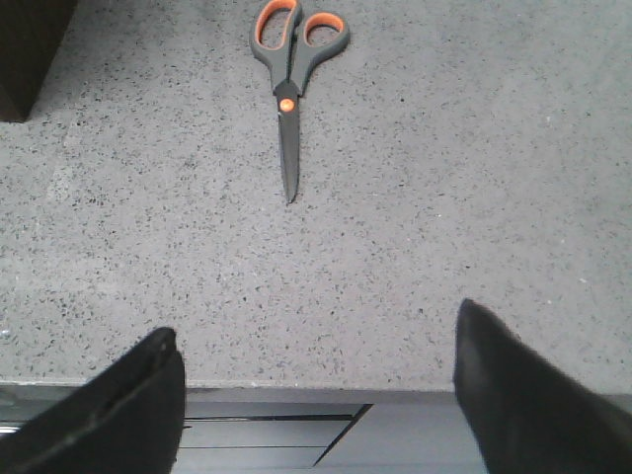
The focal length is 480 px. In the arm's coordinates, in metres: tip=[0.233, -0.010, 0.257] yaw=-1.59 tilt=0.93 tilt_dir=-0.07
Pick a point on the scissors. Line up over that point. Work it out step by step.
Scissors: pixel (290, 73)
Spot straight below the gripper: (306, 453)
Error right in the image: about -0.012 m
Error up in the image: about 0.262 m
Image right, in the arm's axes = (cos(yaw), sin(yaw)) = (cos(-1.59), sin(-1.59)) = (-0.019, -1.000)
Image up, in the arm's axes = (-sin(yaw), cos(yaw)) = (1.000, -0.019)
Move = error right * image right + error up * image up = -0.012 * (-0.019, -1.000) + 0.262 * (1.000, -0.019) = (0.262, 0.007) m
Target = tip + move = (0.233, -0.010) + (0.262, 0.007) = (0.495, -0.003) m
Distance to move = sqrt(0.262^2 + 0.007^2) = 0.262 m
Already lined up (within 0.02 m)? 0.262 >= 0.02, so no
